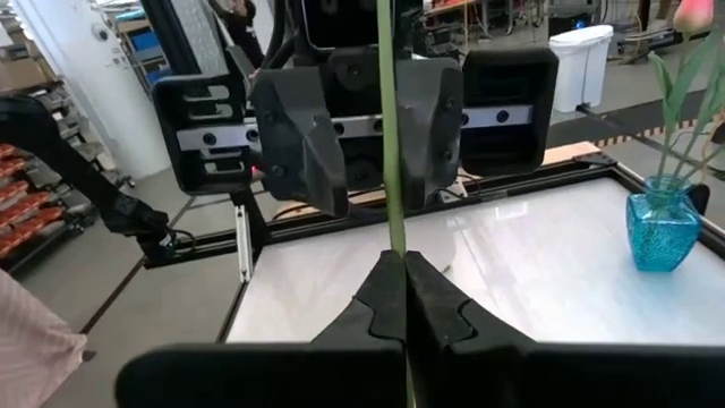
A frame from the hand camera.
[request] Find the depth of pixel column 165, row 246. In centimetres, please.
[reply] 80.3
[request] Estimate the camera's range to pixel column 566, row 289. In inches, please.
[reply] 20.0
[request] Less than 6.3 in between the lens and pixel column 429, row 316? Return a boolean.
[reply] True
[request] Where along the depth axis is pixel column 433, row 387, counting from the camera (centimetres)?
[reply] 7.0
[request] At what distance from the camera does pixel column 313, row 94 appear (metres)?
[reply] 0.150
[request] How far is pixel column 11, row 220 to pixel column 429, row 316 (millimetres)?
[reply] 3754
